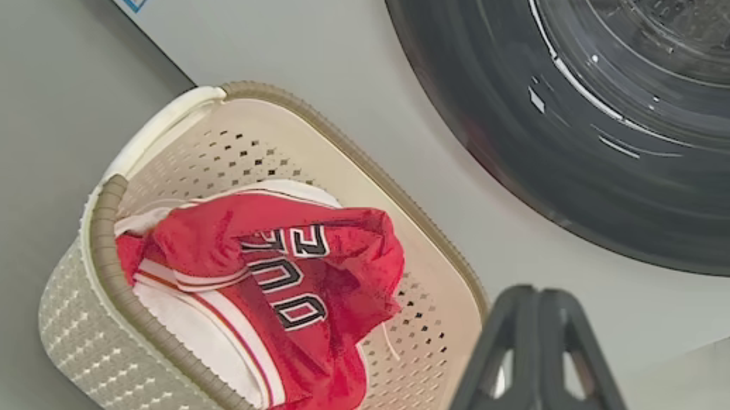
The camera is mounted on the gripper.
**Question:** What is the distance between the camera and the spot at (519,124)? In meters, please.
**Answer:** 0.463 meters

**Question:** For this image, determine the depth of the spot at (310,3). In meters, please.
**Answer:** 0.517 meters

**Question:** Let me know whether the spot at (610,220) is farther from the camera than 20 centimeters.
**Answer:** yes

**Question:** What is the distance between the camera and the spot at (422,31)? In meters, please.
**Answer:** 0.455 meters

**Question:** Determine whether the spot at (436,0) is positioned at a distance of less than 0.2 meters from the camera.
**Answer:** no

